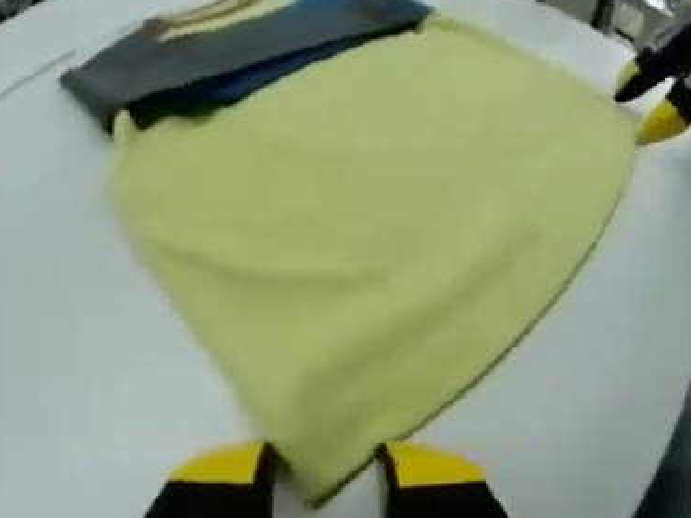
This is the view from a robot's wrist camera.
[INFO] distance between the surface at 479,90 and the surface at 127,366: 266 mm.
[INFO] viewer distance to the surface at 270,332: 136 mm.
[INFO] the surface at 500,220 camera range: 175 mm.
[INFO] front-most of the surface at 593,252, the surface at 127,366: The surface at 127,366.
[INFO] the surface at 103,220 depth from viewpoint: 166 mm.
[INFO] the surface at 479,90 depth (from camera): 250 mm.
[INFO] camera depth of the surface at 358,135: 206 mm.
